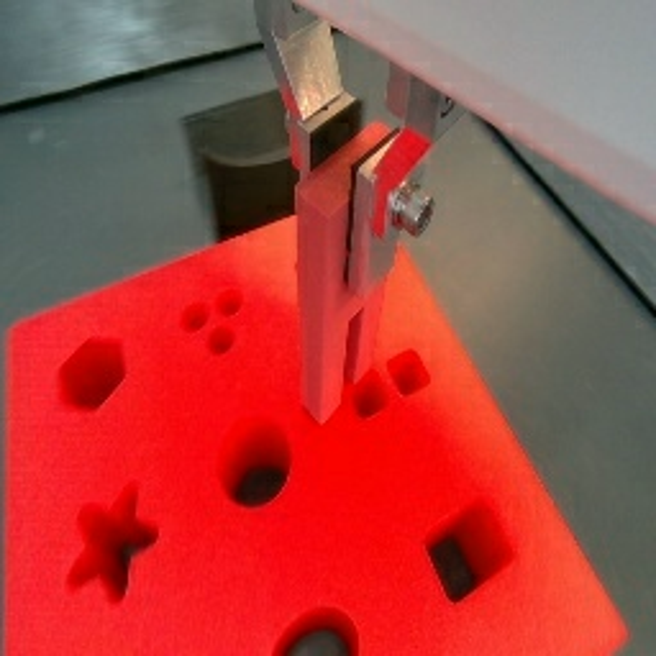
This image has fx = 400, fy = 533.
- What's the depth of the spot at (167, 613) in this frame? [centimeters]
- 16.0 centimeters
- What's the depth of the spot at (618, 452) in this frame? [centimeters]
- 25.1 centimeters
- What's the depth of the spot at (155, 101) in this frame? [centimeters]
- 41.2 centimeters
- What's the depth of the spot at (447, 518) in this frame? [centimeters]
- 18.2 centimeters
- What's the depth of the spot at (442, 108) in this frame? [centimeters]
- 9.1 centimeters
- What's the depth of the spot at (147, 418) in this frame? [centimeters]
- 19.7 centimeters
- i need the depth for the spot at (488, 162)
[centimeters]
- 37.9 centimeters
